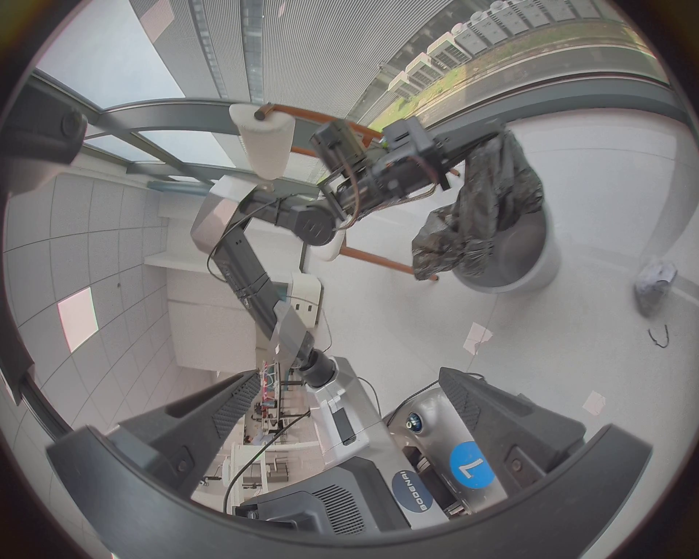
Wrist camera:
Tell me if the point at 325,421 is farther away than the point at 188,298. Answer yes or no. Answer: no
From the camera, how far is the point at 299,298? Give it in inches. Answer: 79.9 inches
Guess how far the point at 318,292 is from the lens. Give it in inches. Answer: 82.8 inches
As seen in the photo, which lies farther from the camera: the point at 267,299 or the point at 431,344? Answer: the point at 431,344
If you stretched a string from the point at 431,344 straight to the point at 267,299, how long would it be? Give it in inches. Answer: 24.2 inches
